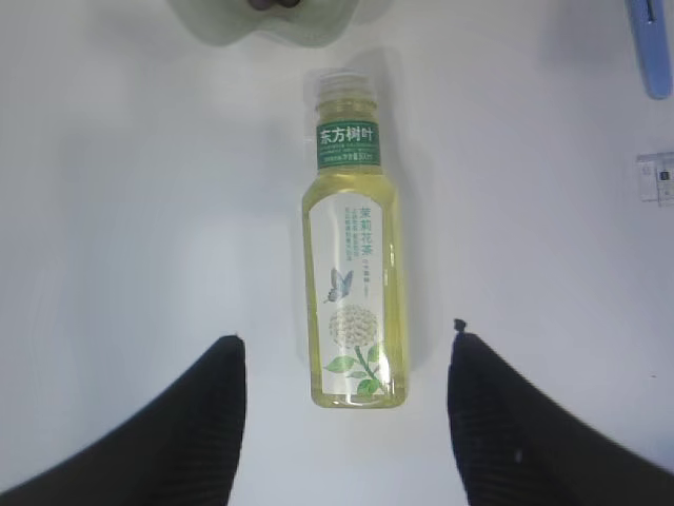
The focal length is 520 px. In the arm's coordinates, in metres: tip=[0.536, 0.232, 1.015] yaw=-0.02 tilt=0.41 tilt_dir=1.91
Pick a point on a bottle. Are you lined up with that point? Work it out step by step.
Bottle: pixel (350, 205)
Spot straight below the gripper: (389, 293)
Error right in the picture ≈ -0.024 m
Error up in the picture ≈ 0.053 m
Picture right, in the arm's axes = (cos(yaw), sin(yaw)) = (cos(-0.02), sin(-0.02)) = (1.000, -0.020)
Picture up, in the arm's axes = (-sin(yaw), cos(yaw)) = (0.020, 1.000)
Move = error right × picture right + error up × picture up = -0.024 × (1.000, -0.020) + 0.053 × (0.020, 1.000) = (-0.023, 0.053) m
Goal = tip + move = (0.536, 0.232) + (-0.023, 0.053) = (0.513, 0.285) m
Length of the move = √((-0.023)² + 0.053²) = 0.058 m
Lined up (within 0.02 m)? 0.058 ≥ 0.02, so no
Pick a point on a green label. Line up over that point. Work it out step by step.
Green label: pixel (348, 142)
Spot straight below the gripper: (389, 293)
Error right in the picture ≈ -0.027 m
Error up in the picture ≈ 0.091 m
Picture right, in the arm's axes = (cos(yaw), sin(yaw)) = (cos(-0.02), sin(-0.02)) = (1.000, -0.020)
Picture up, in the arm's axes = (-sin(yaw), cos(yaw)) = (0.020, 1.000)
Move = error right × picture right + error up × picture up = -0.027 × (1.000, -0.020) + 0.091 × (0.020, 1.000) = (-0.025, 0.092) m
Goal = tip + move = (0.536, 0.232) + (-0.025, 0.092) = (0.511, 0.324) m
Length of the move = √((-0.025)² + 0.092²) = 0.095 m
Lined up before moving (within 0.02 m)? 0.095 ≥ 0.02, so no
